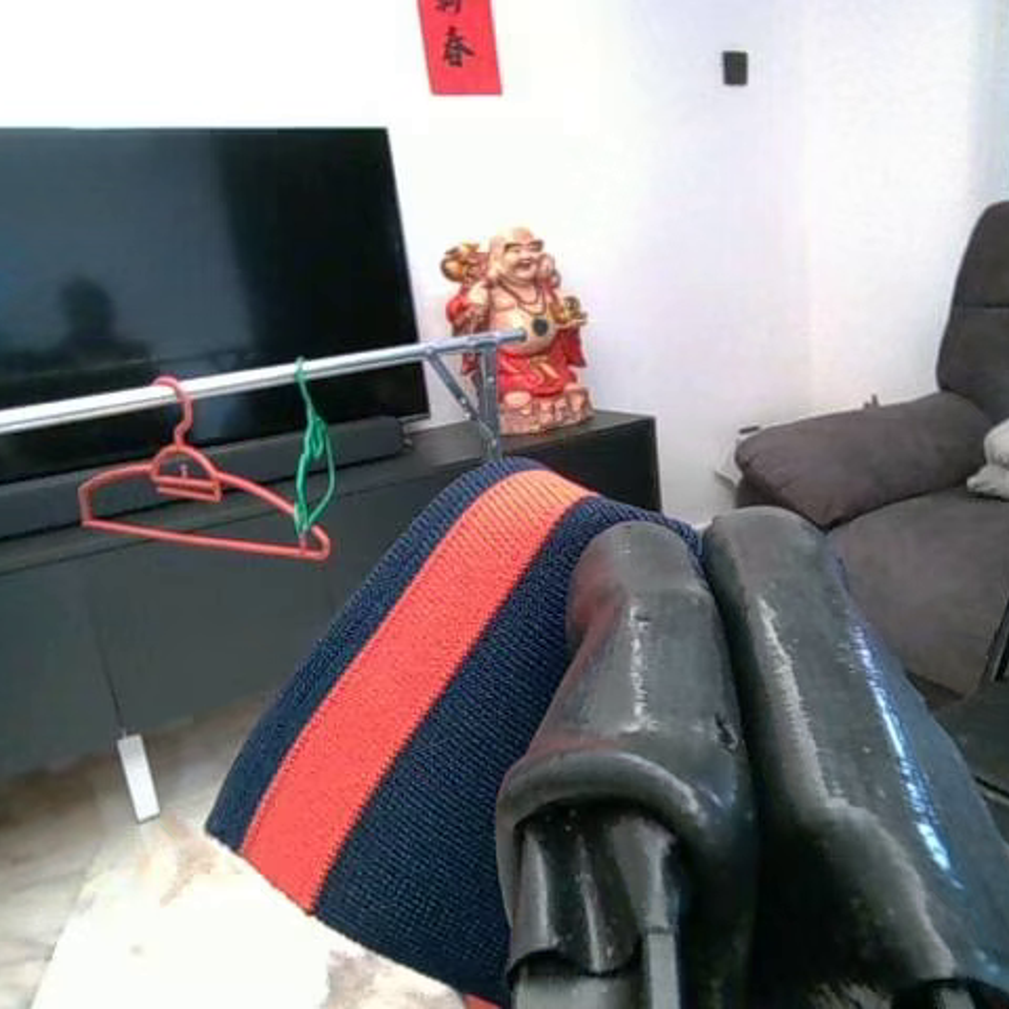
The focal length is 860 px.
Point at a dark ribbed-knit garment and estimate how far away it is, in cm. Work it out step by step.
Location: (360, 789)
Edges: (347, 934), (543, 469)
Span in the image = √((543 − 347)² + (934 − 469)²) = 505 px
Actual span ≈ 5.9 cm
Distance from the camera = focal length × actual span / span in the image = 860 × 5.9 / 505 = 10.0 cm
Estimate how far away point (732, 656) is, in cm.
7.0
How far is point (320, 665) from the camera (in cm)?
10.8
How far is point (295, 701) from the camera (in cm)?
10.7
